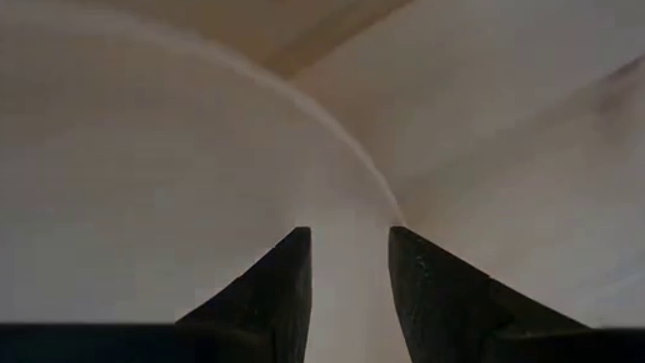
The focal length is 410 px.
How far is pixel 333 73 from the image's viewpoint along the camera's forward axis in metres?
0.09

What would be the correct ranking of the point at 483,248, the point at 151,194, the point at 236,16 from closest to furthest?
the point at 236,16, the point at 151,194, the point at 483,248

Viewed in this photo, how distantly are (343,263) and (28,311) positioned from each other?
9.5 centimetres

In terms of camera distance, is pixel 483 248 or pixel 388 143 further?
pixel 483 248

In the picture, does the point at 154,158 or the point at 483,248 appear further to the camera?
the point at 483,248

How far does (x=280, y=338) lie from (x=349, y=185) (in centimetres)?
5.5

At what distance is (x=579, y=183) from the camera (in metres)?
0.13

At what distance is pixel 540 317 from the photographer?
6.2 cm

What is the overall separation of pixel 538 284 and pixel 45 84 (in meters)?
0.16

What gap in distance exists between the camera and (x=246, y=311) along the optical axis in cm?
6.3

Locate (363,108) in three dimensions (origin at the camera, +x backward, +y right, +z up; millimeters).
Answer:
(-100, 10, 18)

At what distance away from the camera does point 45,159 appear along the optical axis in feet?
0.31

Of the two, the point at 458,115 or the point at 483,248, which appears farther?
the point at 483,248

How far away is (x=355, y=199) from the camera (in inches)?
4.54

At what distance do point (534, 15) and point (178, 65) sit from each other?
84mm

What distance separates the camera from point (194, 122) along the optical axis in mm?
96

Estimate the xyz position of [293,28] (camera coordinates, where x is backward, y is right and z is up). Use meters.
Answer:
(-0.087, -0.006, 0.033)

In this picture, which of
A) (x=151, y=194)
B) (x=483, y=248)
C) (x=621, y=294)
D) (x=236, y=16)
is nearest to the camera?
(x=236, y=16)

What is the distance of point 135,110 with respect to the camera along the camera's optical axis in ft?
0.30

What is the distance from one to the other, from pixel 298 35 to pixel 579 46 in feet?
0.24

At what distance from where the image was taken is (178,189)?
105 millimetres

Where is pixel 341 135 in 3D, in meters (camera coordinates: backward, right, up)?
(-0.104, 0.005, 0.012)
